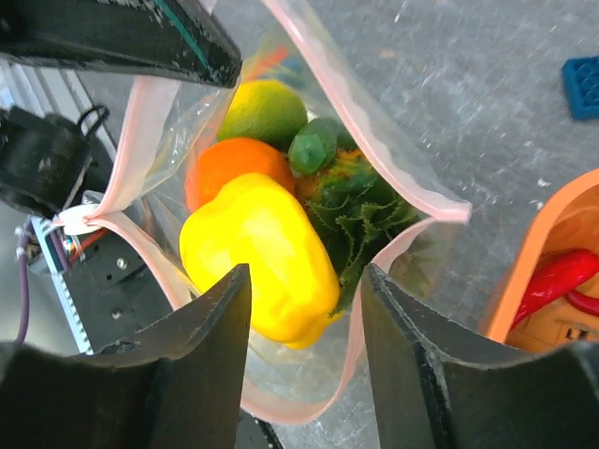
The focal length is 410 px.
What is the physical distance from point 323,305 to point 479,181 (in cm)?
28.7

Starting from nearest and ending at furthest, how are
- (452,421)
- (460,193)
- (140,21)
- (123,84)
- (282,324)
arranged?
(452,421) → (140,21) → (282,324) → (460,193) → (123,84)

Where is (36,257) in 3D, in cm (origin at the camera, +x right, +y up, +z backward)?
(-30.1, -3.8, -46.9)

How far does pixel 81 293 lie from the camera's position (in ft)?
1.442

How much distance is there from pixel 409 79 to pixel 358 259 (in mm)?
333

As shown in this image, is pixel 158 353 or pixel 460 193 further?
pixel 460 193

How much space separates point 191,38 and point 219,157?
13.0cm

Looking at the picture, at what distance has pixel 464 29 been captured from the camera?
1.554ft

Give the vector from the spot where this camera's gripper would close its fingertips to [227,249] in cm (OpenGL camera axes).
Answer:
(-3.7, 0.5, -4.6)

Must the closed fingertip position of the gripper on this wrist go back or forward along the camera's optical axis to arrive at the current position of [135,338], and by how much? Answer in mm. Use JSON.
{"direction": "back", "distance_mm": 67}

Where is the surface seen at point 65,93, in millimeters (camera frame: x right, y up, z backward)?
(-316, 178, -553)

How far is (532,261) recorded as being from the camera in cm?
21.2

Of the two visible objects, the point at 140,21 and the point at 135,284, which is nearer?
the point at 140,21

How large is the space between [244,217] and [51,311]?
14.01 inches

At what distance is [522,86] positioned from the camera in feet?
1.426

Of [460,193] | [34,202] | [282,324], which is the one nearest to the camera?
[282,324]

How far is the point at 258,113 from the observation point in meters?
0.288

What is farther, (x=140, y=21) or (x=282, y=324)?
(x=282, y=324)

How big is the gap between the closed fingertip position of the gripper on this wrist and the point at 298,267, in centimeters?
4.2

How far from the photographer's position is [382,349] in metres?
0.103

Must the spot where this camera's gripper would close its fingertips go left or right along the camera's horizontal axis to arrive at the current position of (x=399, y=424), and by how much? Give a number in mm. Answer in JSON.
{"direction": "right", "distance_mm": 19}

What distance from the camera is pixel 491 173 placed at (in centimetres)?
40.7

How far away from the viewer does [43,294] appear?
45.1 cm

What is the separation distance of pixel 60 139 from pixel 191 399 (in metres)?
0.359

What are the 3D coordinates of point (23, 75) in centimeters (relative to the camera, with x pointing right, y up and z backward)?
(-39.0, 21.2, -58.1)

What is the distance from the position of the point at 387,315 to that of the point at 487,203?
34.6 cm

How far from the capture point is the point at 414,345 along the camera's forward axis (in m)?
0.075
